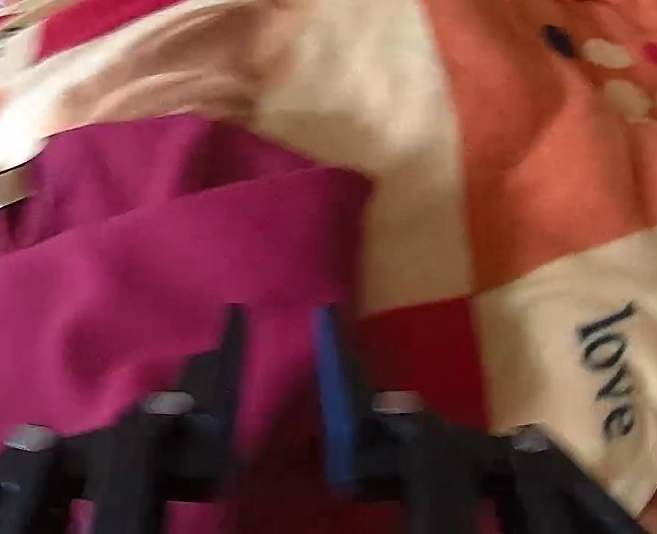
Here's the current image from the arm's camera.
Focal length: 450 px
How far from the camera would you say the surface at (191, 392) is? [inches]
3.4 in
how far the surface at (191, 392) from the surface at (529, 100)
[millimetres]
188 mm
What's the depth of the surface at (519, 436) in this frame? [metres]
0.077 m
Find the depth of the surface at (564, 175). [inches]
6.8 in
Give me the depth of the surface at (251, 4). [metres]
0.222 m
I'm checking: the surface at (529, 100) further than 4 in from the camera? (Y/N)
Y
